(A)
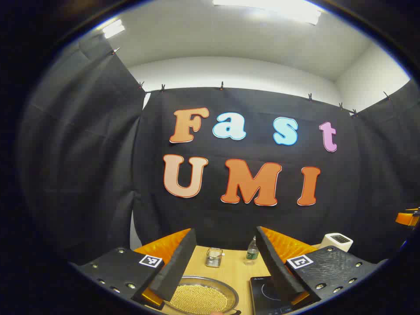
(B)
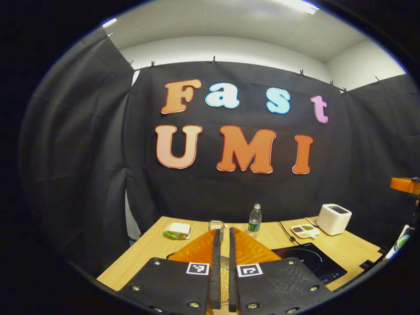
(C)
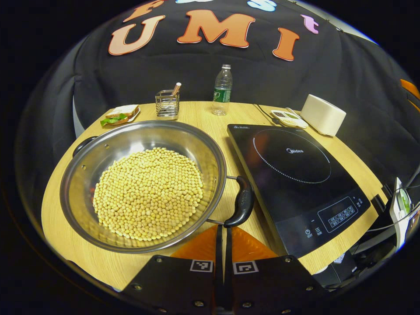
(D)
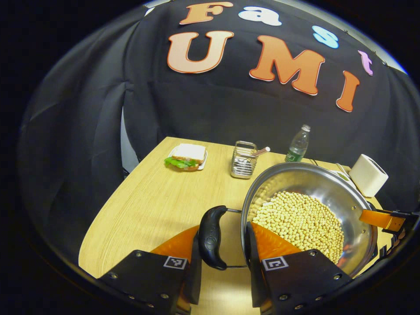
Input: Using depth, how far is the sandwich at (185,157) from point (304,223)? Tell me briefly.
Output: Straight line: 39.8 cm.
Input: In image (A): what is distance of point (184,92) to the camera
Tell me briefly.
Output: 100.9 cm.
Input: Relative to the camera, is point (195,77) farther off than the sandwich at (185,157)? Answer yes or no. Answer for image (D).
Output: Yes.
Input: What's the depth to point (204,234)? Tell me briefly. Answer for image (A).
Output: Roughly 86.7 cm.
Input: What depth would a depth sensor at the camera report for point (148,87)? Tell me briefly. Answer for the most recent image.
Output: 63.8 cm.
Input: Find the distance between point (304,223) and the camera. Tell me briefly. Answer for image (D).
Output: Approximately 17.5 cm.
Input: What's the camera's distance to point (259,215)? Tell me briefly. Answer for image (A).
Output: Somewhere near 81.1 cm.
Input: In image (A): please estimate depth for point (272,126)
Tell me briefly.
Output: 85.5 cm or so.
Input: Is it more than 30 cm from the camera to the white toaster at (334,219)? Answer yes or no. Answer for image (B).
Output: Yes.
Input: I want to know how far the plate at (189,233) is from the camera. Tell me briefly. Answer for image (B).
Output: 63.7 cm from the camera.
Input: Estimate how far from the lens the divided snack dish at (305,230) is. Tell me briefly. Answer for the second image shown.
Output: 54.7 cm.
